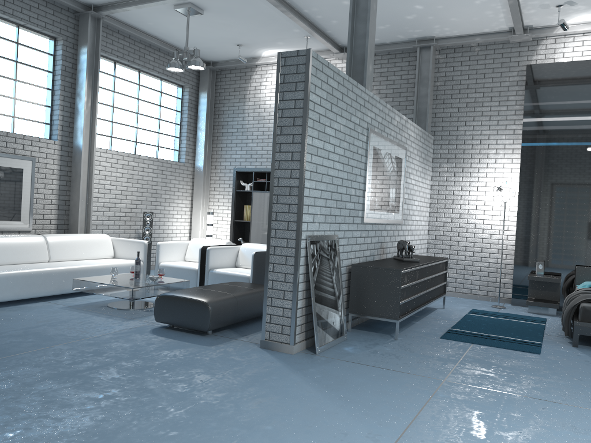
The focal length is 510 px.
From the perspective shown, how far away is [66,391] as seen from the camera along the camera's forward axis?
3.09m

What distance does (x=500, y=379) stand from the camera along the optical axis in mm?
3826

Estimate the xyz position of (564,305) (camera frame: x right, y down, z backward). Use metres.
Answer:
(3.02, 0.94, -5.75)

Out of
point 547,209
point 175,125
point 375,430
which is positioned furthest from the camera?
point 175,125

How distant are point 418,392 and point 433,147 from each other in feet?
17.8

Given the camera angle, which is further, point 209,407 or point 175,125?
point 175,125

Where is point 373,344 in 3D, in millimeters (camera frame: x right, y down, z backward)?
(712, 1125, -4694)

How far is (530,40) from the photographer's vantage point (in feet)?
24.5

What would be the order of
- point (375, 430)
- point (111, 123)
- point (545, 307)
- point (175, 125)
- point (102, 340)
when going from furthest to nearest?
point (175, 125) > point (111, 123) > point (545, 307) > point (102, 340) > point (375, 430)

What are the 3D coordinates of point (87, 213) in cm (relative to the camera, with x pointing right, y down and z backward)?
(-309, -12, -761)

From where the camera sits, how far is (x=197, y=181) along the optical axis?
32.6 feet

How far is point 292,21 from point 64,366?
586 cm

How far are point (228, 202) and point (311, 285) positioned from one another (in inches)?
234

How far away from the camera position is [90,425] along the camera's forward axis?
2635mm

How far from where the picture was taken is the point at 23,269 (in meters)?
5.57

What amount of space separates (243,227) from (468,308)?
428cm

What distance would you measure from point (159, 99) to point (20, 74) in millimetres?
2719

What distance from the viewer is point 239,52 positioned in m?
9.24

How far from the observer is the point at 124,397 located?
3047mm

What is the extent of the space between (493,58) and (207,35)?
4537 mm

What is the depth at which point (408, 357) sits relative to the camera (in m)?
4.31

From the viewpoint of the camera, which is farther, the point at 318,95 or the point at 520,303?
the point at 520,303

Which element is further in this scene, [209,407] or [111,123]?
[111,123]
